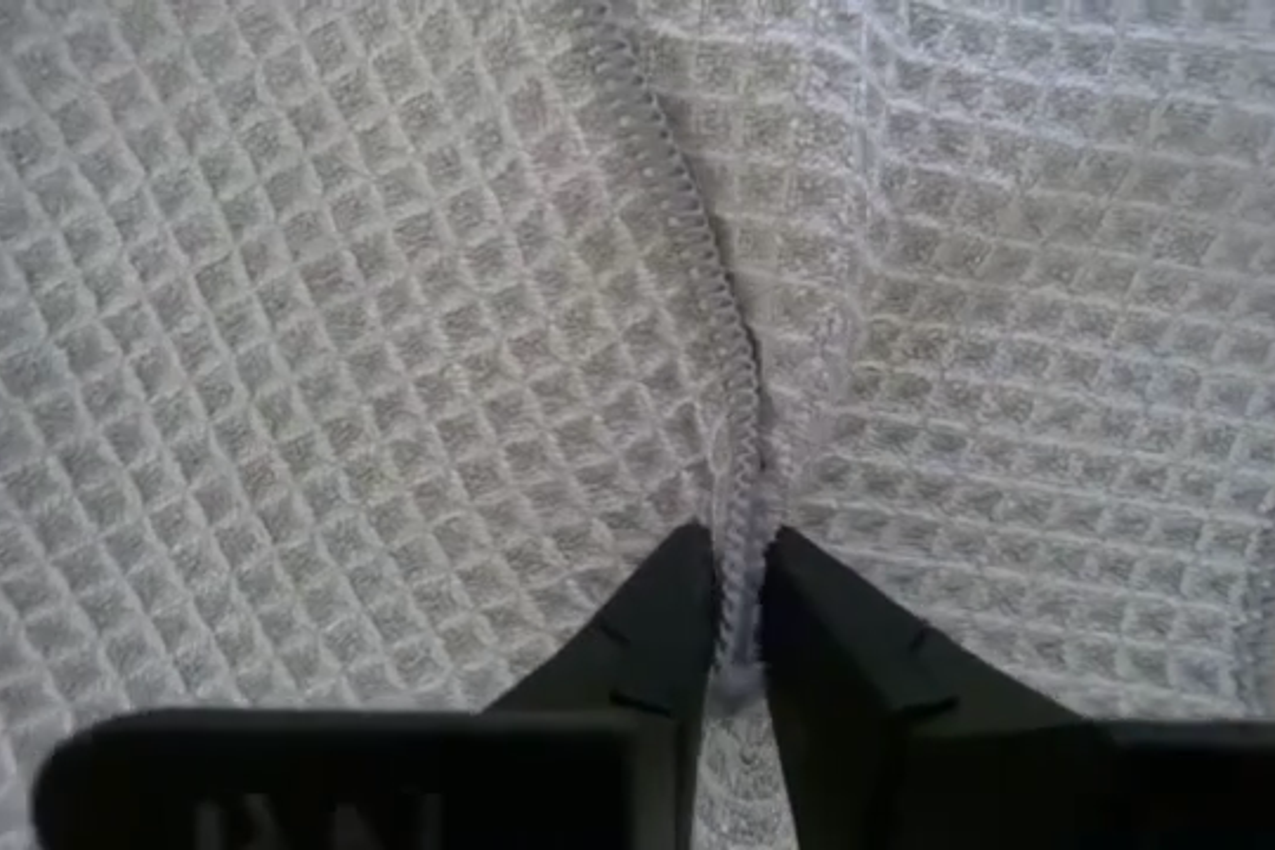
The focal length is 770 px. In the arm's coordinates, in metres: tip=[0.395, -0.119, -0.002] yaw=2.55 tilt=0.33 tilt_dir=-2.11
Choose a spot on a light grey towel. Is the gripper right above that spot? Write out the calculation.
Light grey towel: pixel (331, 378)
Going straight down, the gripper lands at: (733, 556)
Offset right in the image ≈ -0.061 m
Offset up in the image ≈ 0.028 m
Image right, in the arm's axes = (cos(yaw), sin(yaw)) = (cos(2.55), sin(2.55)) = (-0.830, 0.558)
Image up, in the arm's axes = (-sin(yaw), cos(yaw)) = (-0.558, -0.830)
Move = offset right × image right + offset up × image up = -0.061 × (-0.830, 0.558) + 0.028 × (-0.558, -0.830) = (0.035, -0.057) m
Goal = tip + move = (0.395, -0.119) + (0.035, -0.057) = (0.430, -0.176) m
Distance to move = √(0.035² + (-0.057)²) = 0.067 m
Lined up (within 0.02 m)? 0.067 ≥ 0.02, so no
